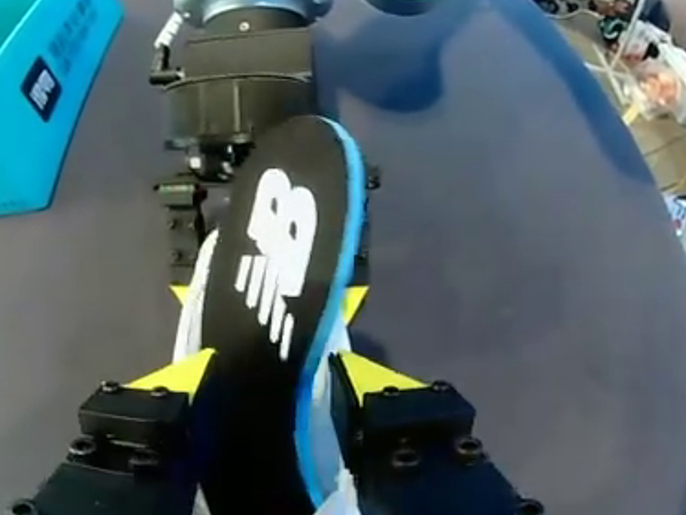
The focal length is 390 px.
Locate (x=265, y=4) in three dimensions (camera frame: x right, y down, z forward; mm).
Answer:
(-37, -131, 167)

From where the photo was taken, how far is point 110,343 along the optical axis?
0.838 ft

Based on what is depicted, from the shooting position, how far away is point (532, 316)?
0.27 metres

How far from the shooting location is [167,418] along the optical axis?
7.5 centimetres

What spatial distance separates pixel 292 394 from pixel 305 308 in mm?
25

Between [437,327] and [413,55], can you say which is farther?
[413,55]

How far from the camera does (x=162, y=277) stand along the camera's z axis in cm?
27.9

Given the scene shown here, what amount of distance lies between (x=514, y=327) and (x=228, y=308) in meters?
0.23

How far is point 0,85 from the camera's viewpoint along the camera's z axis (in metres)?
0.21

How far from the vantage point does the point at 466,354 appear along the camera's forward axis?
0.26 m

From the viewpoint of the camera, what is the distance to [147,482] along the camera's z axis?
6.1 centimetres

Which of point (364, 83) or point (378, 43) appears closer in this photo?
point (364, 83)

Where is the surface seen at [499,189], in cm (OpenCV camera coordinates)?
(13.8, -5.4, 31.5)

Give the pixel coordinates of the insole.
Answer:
(279,242)

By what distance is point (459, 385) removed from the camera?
9.95 inches

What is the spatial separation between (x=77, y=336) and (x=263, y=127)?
24.5 centimetres

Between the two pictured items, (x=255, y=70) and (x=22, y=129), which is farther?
(x=22, y=129)

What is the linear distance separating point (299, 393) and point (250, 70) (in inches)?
5.66
